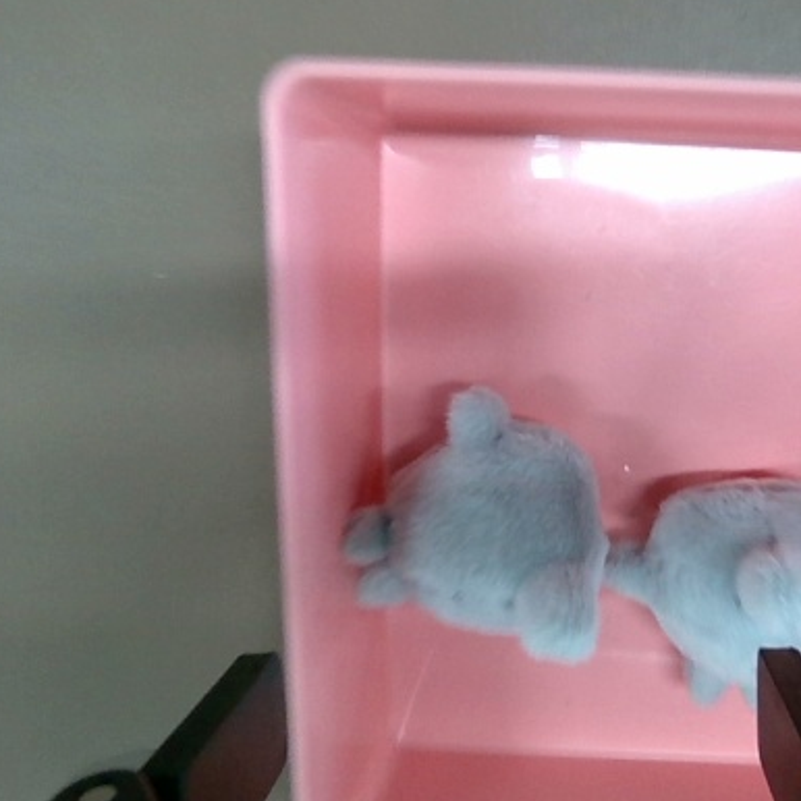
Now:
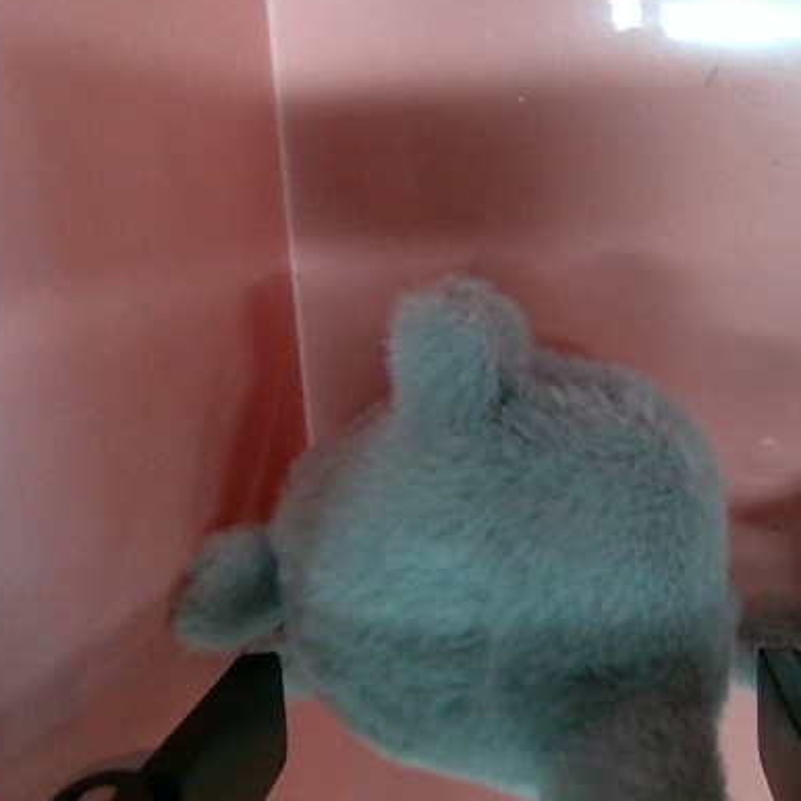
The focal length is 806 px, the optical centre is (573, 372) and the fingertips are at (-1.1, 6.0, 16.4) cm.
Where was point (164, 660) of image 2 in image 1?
[336, 568]
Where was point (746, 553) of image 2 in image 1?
[614, 523]
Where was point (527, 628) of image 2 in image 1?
[510, 531]
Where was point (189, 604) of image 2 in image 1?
[351, 539]
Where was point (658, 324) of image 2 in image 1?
[568, 408]
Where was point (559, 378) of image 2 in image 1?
[522, 430]
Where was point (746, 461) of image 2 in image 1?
[614, 478]
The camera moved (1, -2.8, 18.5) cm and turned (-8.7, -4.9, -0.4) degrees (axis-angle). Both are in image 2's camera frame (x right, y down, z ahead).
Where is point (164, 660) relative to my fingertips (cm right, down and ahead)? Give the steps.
Match in image 1: (336, 568)
Lens distortion: small
With the camera's turn undone = (336, 568) rotated by (8.7, 4.9, 0.4) degrees = (413, 438)
Disparity in x = 413 - 164 = 249 px
Pixels from centre = 413 - 573 = -160 px
Depth = (focal length * move right - pixels from centre * move ahead) / disparity = (806 * 1 - (-160) * 18.5) / 249 = (806 - (-2960)) / 249 = 3766 / 249 = 15.1 cm
Right of the camera = (x - centre x) * depth / focal length = (164 - 573) * 15.1 / 806 = -7.7 cm
Down from the camera = (y - centre y) * depth / focal length = (660 - 372) * 15.1 / 806 = 5.4 cm
Offset = (right, down, depth) - fingertips = (-7.7, 5.4, 15.1) - (-1.1, 6.0, 16.4) = (-6.6, -0.6, -1.3) cm
Would the fingertips close on that exact spot? no
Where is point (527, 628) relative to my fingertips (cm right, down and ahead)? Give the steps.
Match in image 1: (510, 531)
Lens distortion: small
With the camera's turn undone = (510, 531) rotated by (8.7, 4.9, 0.4) degrees = (579, 406)
Disparity in y = 406 - 628 = -222 px
Pixels from centre = 406 - 372 = 34 px
Depth = (focal length * move down - pixels from centre * move ahead) / disparity = (806 * (-2.8) - 34 * 18.5) / (-222) = (-2256.8 - 629) / (-222) = -2885.8 / (-222) = 13.0 cm
Right of the camera = (x - centre x) * depth / focal length = (527 - 573) * 13.0 / 806 = -0.7 cm
Down from the camera = (y - centre y) * depth / focal length = (628 - 372) * 13.0 / 806 = 4.1 cm
Offset = (right, down, depth) - fingertips = (-0.7, 4.1, 13.0) - (-1.1, 6.0, 16.4) = (0.4, -1.9, -3.4) cm
Would the fingertips close on that exact spot? no
